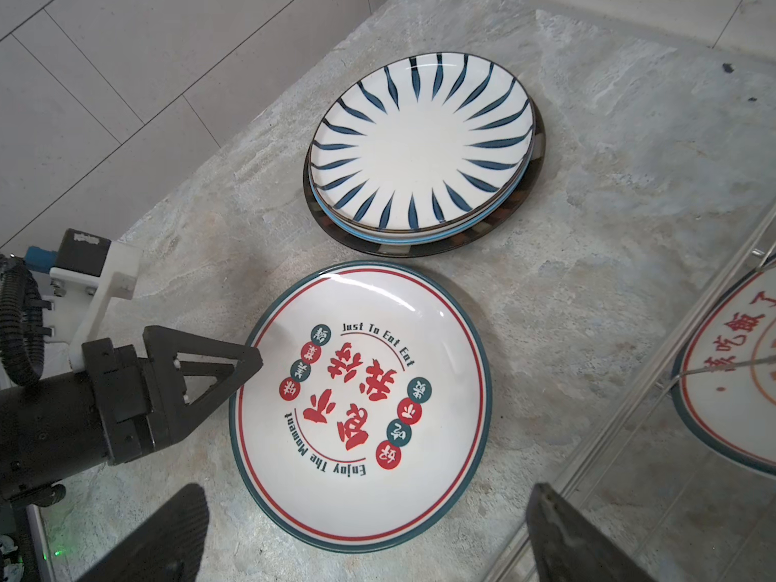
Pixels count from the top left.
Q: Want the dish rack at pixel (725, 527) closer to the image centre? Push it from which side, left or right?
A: Right
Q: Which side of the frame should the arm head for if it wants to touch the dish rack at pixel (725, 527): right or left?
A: Right
